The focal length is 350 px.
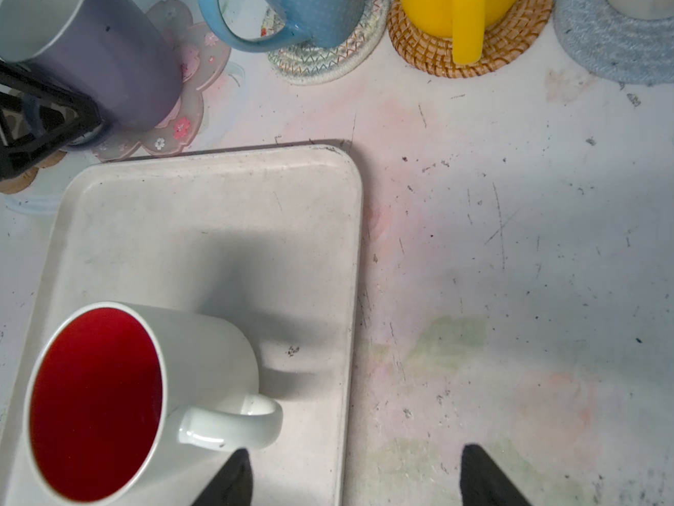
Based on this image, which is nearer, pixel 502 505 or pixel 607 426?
pixel 502 505

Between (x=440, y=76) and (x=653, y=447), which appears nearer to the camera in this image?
(x=653, y=447)

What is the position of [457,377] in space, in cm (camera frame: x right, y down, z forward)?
(6.8, 6.6, 19.0)

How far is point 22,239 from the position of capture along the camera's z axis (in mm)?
339

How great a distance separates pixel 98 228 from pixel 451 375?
304mm

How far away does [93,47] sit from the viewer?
242 mm

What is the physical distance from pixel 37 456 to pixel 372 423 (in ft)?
0.539

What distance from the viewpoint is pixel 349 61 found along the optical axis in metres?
0.259

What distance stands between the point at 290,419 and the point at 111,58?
26.0 cm

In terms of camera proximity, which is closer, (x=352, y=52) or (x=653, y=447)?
(x=653, y=447)

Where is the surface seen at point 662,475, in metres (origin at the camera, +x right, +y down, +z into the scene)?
(0.153, 0.098, 0.152)

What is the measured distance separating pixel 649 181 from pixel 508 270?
8.6cm

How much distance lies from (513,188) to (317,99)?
0.153 metres

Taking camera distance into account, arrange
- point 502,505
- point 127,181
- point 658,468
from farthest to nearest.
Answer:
point 127,181, point 658,468, point 502,505

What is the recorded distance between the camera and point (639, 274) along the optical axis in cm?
17.4

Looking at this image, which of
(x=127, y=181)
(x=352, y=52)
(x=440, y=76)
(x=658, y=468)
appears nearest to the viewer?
(x=658, y=468)

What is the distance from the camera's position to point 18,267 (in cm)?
33.2

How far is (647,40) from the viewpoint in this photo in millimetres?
195

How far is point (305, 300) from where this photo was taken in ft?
0.748

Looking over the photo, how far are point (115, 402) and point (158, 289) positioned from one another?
8.8 cm

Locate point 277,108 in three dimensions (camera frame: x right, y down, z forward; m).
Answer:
(-0.045, -0.105, 0.279)

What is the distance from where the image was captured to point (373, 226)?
22.8 cm

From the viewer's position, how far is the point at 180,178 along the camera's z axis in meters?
0.291
